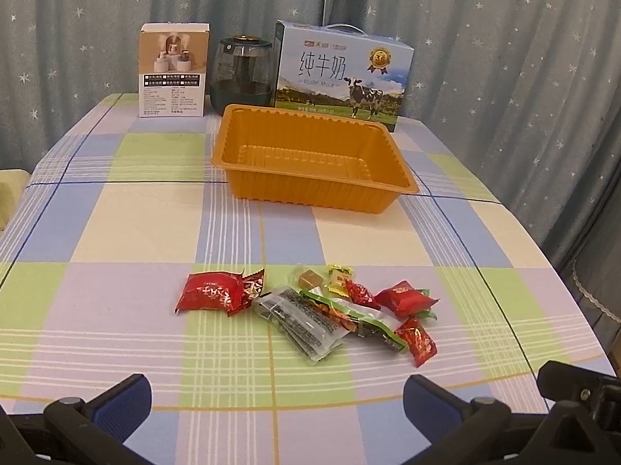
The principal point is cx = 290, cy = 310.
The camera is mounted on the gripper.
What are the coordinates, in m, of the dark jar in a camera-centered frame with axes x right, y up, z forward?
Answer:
(-0.068, 0.413, 0.676)
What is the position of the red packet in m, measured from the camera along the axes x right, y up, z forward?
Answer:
(-0.062, -0.007, 0.352)
